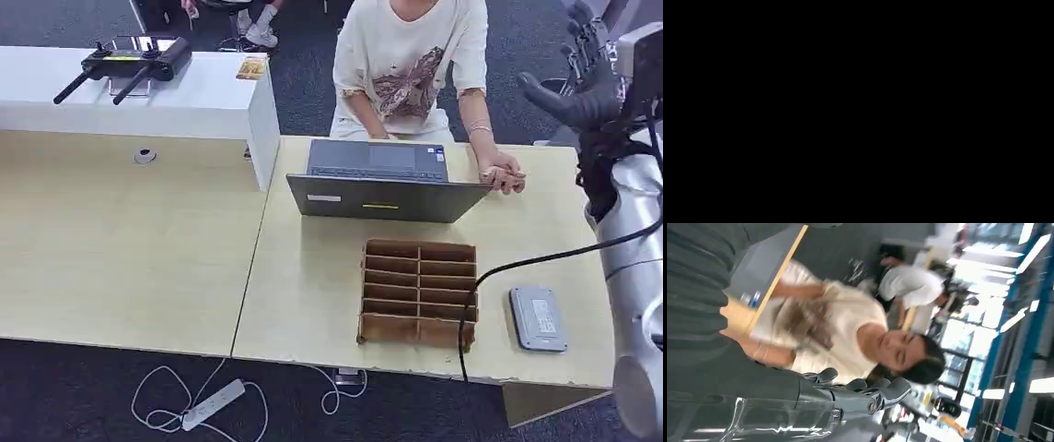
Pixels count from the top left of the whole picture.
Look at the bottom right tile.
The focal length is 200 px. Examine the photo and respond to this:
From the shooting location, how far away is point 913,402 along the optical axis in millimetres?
1788

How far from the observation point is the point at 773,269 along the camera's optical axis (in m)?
0.572

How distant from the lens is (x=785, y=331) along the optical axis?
0.906 m

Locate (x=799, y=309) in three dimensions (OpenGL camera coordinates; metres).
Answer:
(-0.286, 0.115, -0.917)

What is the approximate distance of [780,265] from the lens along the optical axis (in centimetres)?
58.7

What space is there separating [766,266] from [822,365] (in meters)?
0.409

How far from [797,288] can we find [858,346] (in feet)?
1.319

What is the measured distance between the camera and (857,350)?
801 millimetres

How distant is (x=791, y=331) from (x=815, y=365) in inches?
9.37

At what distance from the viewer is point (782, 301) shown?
0.909 meters

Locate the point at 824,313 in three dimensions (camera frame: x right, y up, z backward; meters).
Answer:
(-0.160, 0.091, -0.877)

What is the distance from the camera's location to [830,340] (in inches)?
32.37

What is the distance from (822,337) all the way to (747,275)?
393 mm

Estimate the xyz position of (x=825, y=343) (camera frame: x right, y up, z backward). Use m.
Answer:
(-0.147, -0.040, -0.827)

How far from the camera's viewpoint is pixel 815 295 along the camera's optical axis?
0.946 meters

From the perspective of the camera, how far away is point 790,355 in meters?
0.717

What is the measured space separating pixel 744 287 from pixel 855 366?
0.483 m
